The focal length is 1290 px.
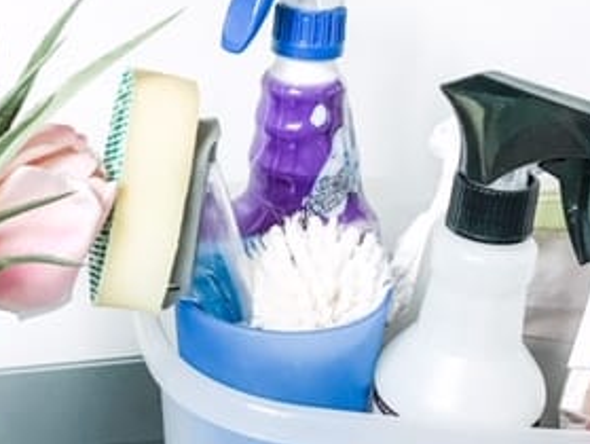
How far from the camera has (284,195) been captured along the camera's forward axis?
2.01 ft

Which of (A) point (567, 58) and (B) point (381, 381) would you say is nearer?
(B) point (381, 381)

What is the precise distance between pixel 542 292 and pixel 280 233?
145 millimetres

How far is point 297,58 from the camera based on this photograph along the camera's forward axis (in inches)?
23.1

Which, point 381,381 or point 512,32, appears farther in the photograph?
point 512,32

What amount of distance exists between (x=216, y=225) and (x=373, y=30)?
20 cm

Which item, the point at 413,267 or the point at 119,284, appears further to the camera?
the point at 413,267

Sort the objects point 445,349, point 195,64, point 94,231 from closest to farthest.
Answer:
point 94,231, point 445,349, point 195,64

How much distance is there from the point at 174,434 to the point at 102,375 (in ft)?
0.45

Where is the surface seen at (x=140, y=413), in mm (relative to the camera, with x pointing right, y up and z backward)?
(-88, -110, -733)

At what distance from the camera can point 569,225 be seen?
0.56m

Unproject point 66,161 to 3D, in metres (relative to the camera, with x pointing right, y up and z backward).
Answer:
(-0.09, 0.02, -0.49)

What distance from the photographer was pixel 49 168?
1.60ft

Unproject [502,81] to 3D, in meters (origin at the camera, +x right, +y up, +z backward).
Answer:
(0.08, 0.06, -0.53)

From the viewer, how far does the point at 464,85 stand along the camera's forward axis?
0.53m

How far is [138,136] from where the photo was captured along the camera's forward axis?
507 millimetres

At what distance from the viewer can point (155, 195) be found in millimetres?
508

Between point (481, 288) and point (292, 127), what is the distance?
0.12m

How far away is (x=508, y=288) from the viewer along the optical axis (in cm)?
55

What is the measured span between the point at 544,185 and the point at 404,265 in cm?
8

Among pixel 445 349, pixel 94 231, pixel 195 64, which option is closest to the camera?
pixel 94 231

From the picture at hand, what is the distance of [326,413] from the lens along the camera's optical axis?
1.75ft

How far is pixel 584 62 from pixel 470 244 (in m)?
0.26
